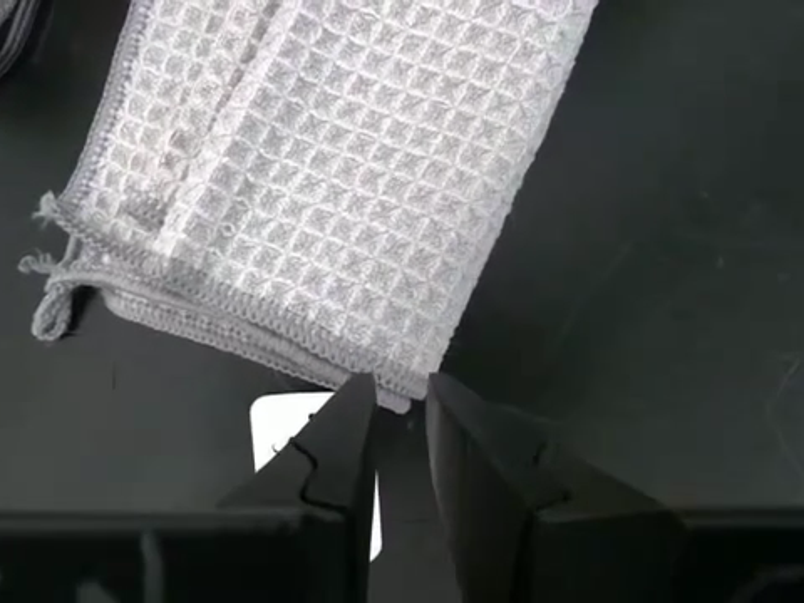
<question>Say whether the small white tag seen at 283,411 is less than 20 centimetres from the pincer tips.
(A) No
(B) Yes</question>
<answer>(B) Yes</answer>
<question>can u tell if the waffle cloth seen at 283,203 is left or right of gripper
(A) right
(B) left</question>
<answer>(B) left</answer>
<question>Determine, in the wrist camera frame, whether the TCP must shift up or down to point straight at the waffle cloth seen at 283,203.
(A) up
(B) down</question>
<answer>(A) up</answer>
